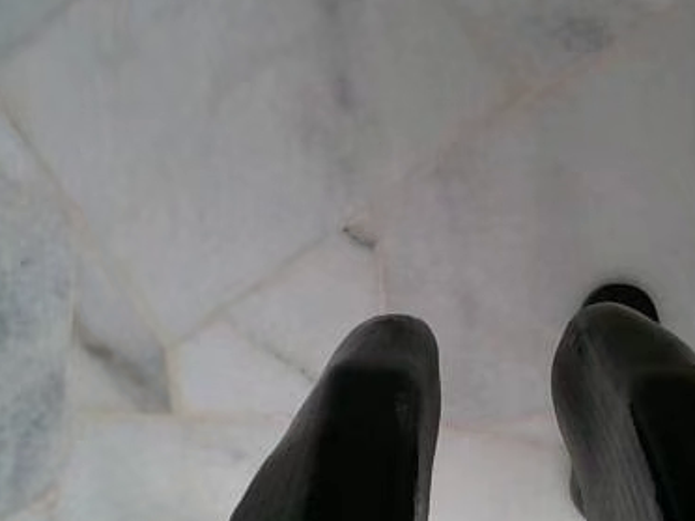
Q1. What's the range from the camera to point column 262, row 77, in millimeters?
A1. 700 millimeters, roughly.

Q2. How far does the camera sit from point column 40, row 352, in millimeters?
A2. Depth: 743 millimeters.

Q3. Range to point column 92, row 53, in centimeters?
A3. Around 74.0 centimeters.

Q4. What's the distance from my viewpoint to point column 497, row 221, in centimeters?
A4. The camera is 64.6 centimeters from point column 497, row 221.

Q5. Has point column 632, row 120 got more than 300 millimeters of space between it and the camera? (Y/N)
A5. Y

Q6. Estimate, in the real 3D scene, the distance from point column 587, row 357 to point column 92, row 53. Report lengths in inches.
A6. That's roughly 28.8 inches.

